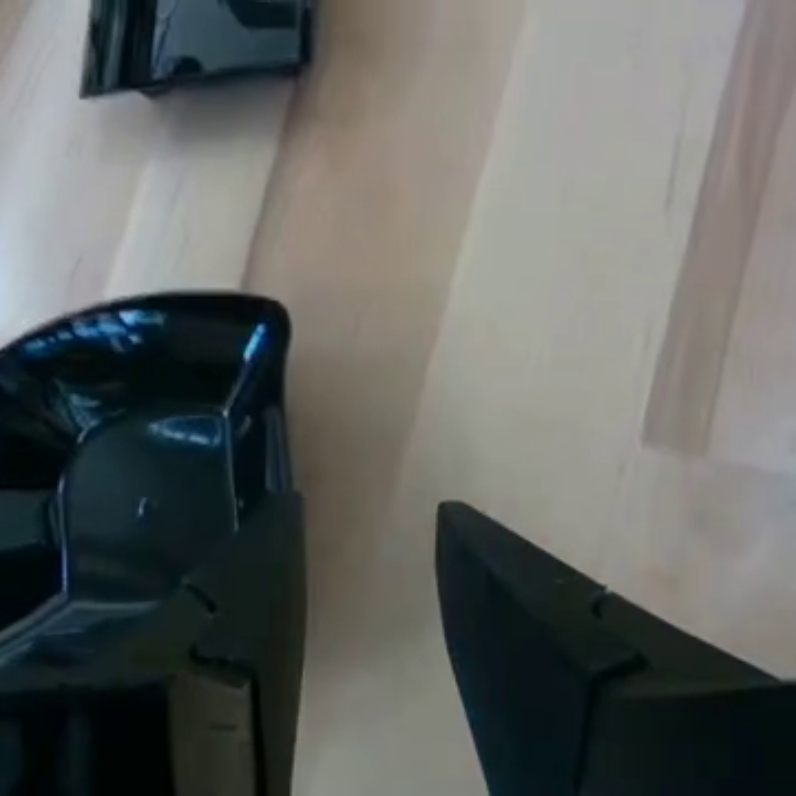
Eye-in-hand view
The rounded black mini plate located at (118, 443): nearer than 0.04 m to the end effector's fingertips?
nope
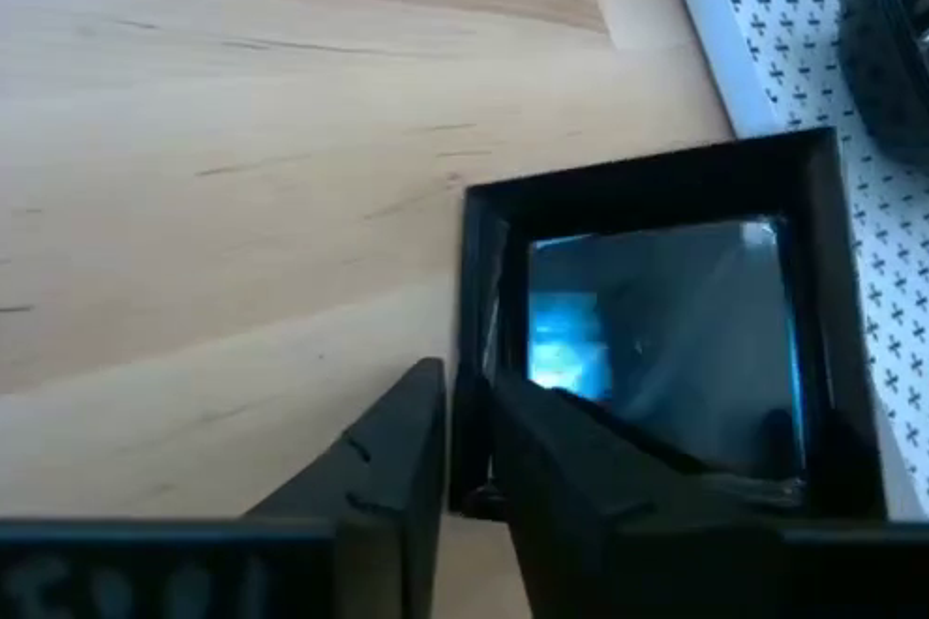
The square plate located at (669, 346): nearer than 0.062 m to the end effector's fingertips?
yep
